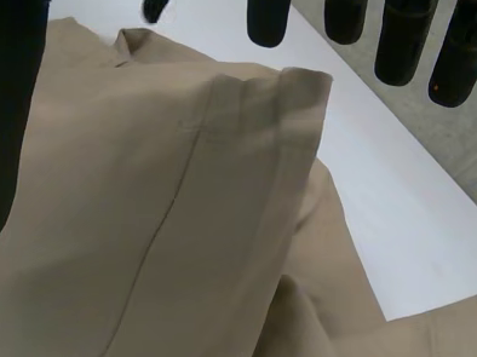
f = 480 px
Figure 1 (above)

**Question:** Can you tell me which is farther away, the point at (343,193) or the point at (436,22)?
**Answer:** The point at (436,22)

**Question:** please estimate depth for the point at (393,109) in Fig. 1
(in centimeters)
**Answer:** 76.4 centimetres

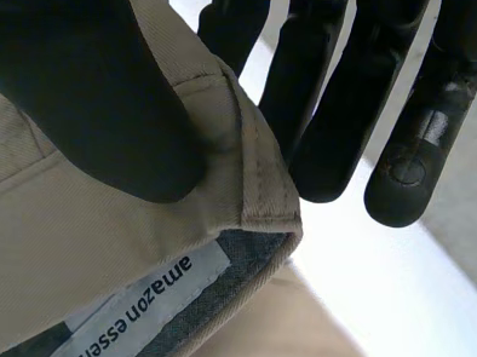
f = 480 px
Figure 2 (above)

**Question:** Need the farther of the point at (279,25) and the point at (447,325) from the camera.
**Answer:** The point at (279,25)

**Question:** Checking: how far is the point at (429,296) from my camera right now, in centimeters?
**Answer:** 56.6 centimetres

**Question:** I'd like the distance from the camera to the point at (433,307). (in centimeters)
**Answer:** 55.8 centimetres

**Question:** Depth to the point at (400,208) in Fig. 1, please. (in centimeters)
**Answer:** 57.2 centimetres

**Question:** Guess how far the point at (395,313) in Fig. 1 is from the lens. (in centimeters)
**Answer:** 43.7 centimetres

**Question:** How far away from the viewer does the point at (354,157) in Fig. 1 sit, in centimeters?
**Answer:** 61.1 centimetres

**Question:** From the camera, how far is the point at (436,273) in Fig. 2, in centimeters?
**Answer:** 61.6 centimetres

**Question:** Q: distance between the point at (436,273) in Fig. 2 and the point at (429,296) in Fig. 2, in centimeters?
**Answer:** 6.1 centimetres

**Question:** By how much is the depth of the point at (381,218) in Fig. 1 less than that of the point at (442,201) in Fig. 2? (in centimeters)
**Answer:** 13.6 centimetres

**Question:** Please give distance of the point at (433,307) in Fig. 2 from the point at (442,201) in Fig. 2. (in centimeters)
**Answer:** 18.0 centimetres

